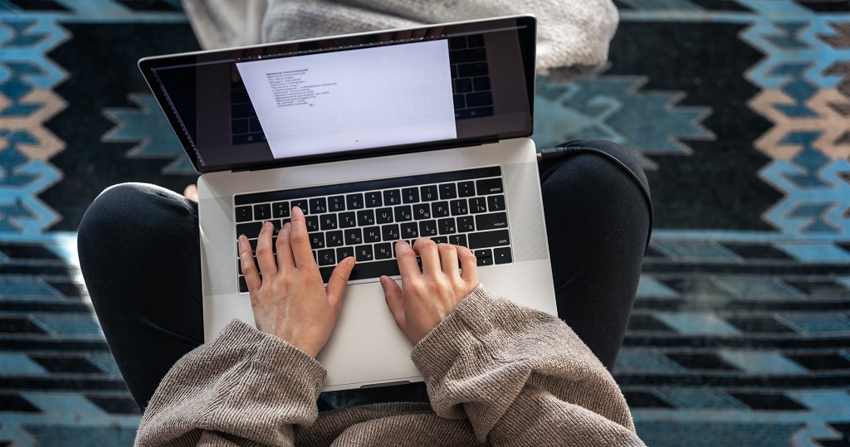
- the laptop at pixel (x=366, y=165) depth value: 85.8 cm
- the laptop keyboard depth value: 84.8 cm
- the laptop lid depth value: 77.2 cm
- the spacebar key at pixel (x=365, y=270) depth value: 84.1 cm
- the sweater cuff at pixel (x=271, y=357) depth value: 78.6 cm
